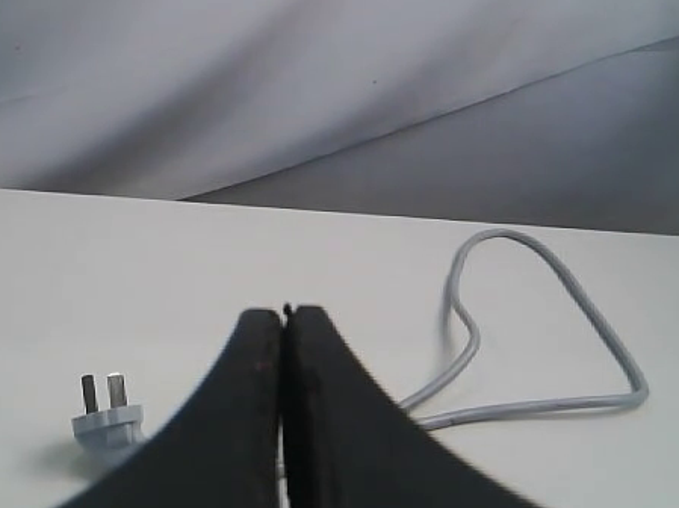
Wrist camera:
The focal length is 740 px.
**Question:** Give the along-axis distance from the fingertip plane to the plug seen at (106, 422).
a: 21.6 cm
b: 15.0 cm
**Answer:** a

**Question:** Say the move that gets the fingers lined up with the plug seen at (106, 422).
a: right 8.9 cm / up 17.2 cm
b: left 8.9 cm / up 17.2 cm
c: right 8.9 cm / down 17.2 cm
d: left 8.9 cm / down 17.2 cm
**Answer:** d

